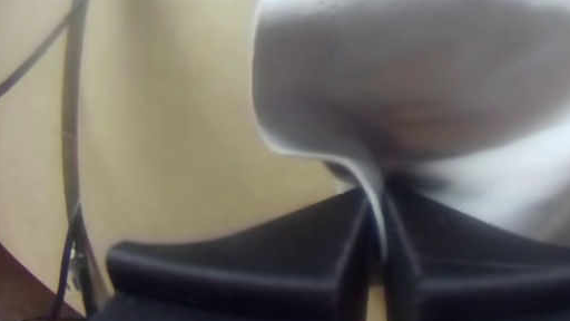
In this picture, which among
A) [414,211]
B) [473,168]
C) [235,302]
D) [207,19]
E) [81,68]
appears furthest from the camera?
[81,68]

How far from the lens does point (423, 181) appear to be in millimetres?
107

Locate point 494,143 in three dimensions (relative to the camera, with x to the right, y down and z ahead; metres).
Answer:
(0.058, -0.003, 0.095)

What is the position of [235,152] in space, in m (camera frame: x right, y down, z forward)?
(-0.018, -0.003, 0.141)

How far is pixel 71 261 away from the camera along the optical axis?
0.643ft

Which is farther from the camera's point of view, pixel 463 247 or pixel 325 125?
pixel 325 125

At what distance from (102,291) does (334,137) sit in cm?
17.0

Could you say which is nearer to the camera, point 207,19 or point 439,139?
point 439,139

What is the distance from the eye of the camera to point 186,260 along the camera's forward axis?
0.148 feet

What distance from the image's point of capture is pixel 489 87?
91 millimetres

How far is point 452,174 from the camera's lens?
102 millimetres

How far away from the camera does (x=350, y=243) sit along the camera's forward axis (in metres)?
0.07

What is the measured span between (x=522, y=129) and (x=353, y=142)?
0.05 m

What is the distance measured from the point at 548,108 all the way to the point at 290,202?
0.09 meters

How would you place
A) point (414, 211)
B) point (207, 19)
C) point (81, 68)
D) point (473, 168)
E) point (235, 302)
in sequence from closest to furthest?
point (235, 302)
point (414, 211)
point (473, 168)
point (207, 19)
point (81, 68)

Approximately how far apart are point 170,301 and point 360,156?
0.08 metres

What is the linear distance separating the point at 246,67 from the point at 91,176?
0.356 feet

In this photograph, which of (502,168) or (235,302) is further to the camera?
(502,168)

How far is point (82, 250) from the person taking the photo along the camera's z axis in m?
0.19

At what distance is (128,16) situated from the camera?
15.8 centimetres

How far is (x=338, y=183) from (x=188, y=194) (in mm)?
64

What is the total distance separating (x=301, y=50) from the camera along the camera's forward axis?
0.10 m

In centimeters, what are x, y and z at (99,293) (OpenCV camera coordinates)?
(-11.2, 8.0, 19.6)
